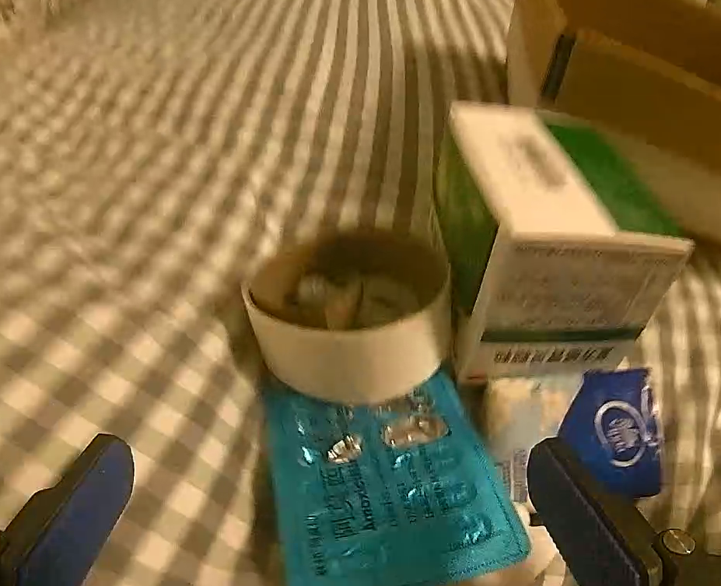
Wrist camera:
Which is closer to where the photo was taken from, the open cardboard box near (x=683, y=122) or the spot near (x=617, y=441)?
The spot near (x=617, y=441).
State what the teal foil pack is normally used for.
holding medicine doses
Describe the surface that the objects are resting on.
The objects are resting on a checked fabric surface.
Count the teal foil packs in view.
one
